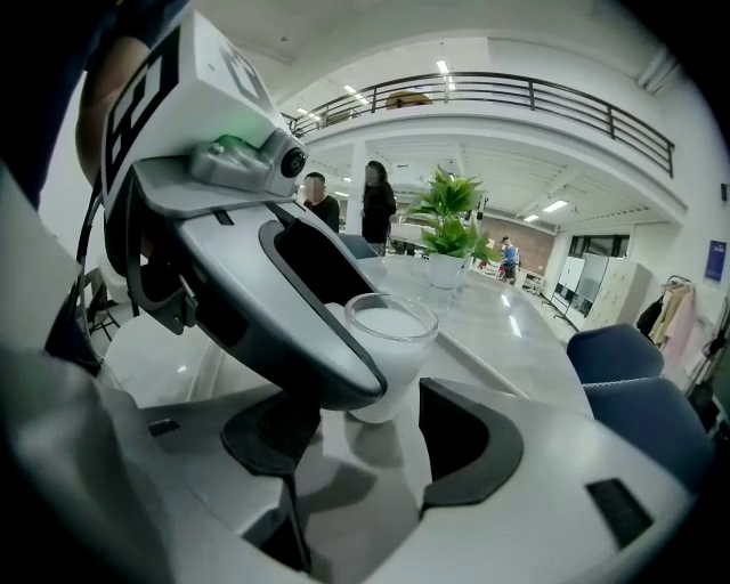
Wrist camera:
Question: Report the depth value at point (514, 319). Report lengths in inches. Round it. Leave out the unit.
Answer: 13

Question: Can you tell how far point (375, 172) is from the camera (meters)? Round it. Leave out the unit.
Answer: 1.53

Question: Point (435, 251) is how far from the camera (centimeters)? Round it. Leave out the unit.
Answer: 45

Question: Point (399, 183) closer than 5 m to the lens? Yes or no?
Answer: Yes

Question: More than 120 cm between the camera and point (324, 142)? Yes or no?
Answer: Yes

